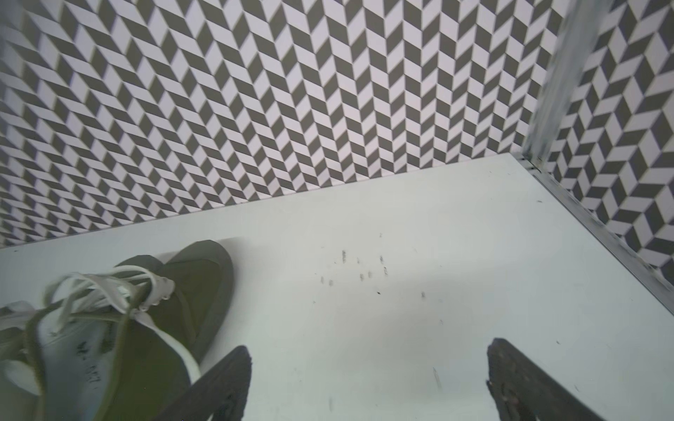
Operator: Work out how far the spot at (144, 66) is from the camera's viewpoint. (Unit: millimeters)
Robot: 328 millimeters
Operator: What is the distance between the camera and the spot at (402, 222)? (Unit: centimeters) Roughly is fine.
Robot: 35 centimeters
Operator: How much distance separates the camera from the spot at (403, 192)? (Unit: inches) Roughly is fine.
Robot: 16 inches
